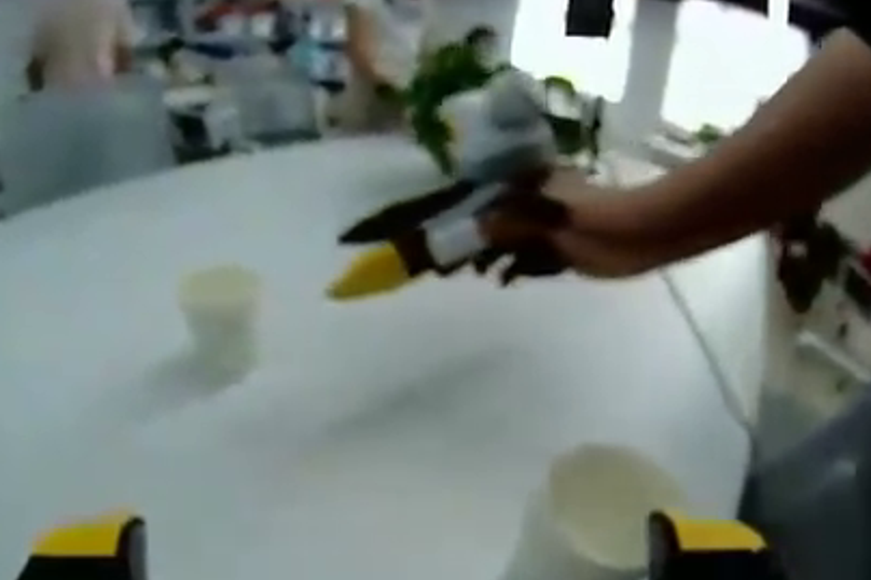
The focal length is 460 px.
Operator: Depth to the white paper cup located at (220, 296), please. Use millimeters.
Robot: 360 millimeters from the camera.
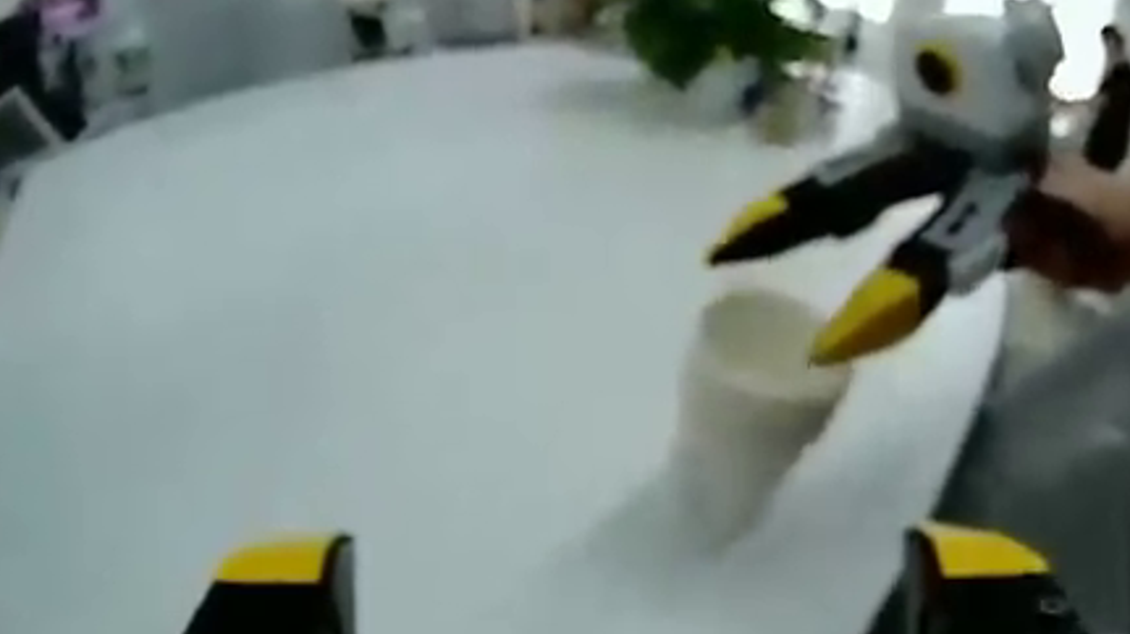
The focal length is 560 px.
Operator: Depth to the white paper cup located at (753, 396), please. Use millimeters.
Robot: 211 millimeters from the camera.
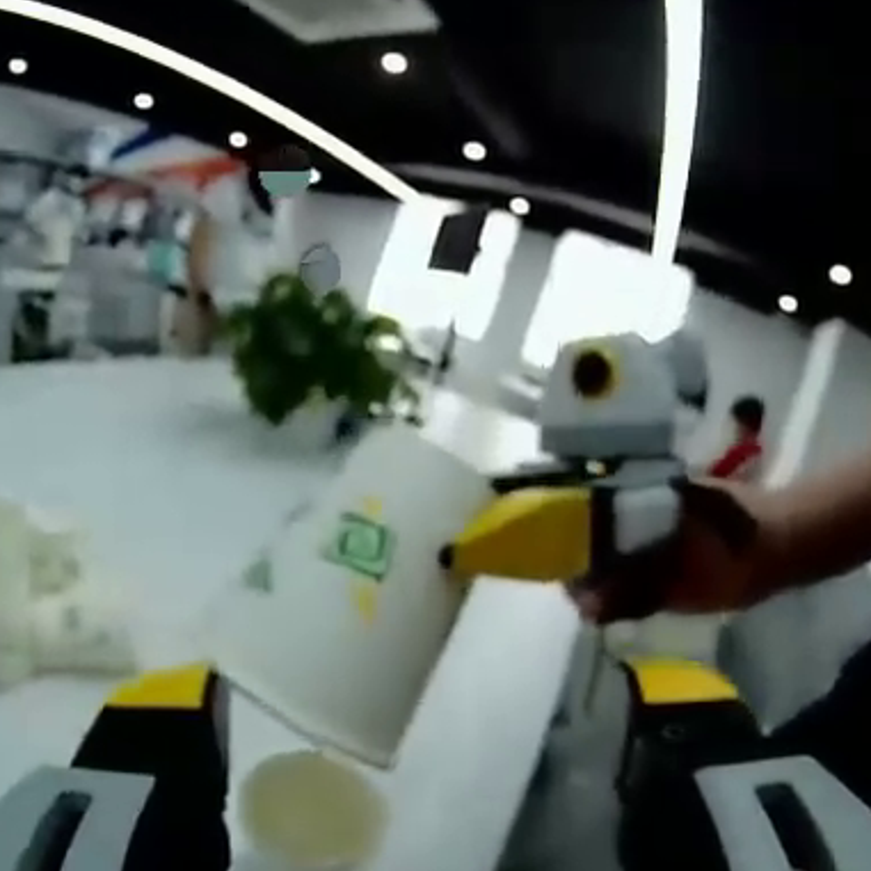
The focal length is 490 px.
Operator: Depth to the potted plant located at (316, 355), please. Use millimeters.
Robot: 761 millimeters from the camera.
